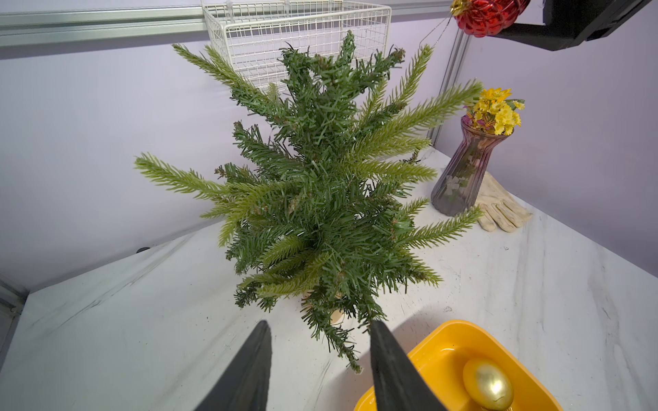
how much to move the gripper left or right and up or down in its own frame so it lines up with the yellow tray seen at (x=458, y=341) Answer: The sideways and vertical offset from the gripper's axis to the yellow tray seen at (x=458, y=341) is 21.1 centimetres right and 26.0 centimetres down.
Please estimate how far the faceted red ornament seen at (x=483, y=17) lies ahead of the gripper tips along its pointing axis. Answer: Something like 17.3 centimetres.
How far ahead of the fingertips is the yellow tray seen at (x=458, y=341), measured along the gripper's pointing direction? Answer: Something like 16.9 centimetres.
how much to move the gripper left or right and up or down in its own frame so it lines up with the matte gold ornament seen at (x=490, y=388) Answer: The alignment correction needed for the matte gold ornament seen at (x=490, y=388) in the gripper frame is 21.8 centimetres right and 25.4 centimetres down.
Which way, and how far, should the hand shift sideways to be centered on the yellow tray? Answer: 21.1 centimetres right.
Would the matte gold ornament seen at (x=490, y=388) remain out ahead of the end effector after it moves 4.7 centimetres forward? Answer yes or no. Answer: Yes.
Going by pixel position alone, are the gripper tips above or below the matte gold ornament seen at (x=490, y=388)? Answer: The gripper tips appear above the matte gold ornament seen at (x=490, y=388) in the 2D image.
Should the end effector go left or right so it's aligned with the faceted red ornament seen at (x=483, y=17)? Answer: It's right for the faceted red ornament seen at (x=483, y=17).
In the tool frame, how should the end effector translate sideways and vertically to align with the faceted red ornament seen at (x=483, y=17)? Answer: The in-plane displacement from the gripper axis to the faceted red ornament seen at (x=483, y=17) amounts to 13.2 centimetres right and 13.0 centimetres up.
